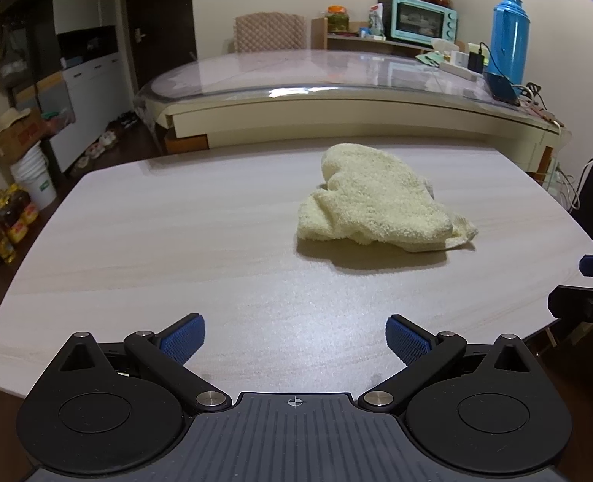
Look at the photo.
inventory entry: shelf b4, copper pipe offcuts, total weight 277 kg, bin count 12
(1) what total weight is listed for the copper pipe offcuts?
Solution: 277 kg
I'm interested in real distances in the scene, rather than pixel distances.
(2) Can you measure point <267, 357> to point <281, 367>?
Solution: 0.5 inches
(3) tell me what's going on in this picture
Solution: a black two-fingered gripper faces a pale table with a crumpled cloth on it, in a home with another table and some household items behind.
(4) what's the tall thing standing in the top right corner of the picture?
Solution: it's a shiny blue bottle or flask.
(5) Judging from the image, how far is point <339, 16> from the light wood table near <179, 239>?
Solution: 66.2 inches
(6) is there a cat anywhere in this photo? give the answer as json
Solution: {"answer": "no"}
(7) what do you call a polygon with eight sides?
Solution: a polygon with eight sides is called an octagon.
(8) Guess how far the pale yellow towel near <374, 203> is from the lens.
Solution: 9.1 inches
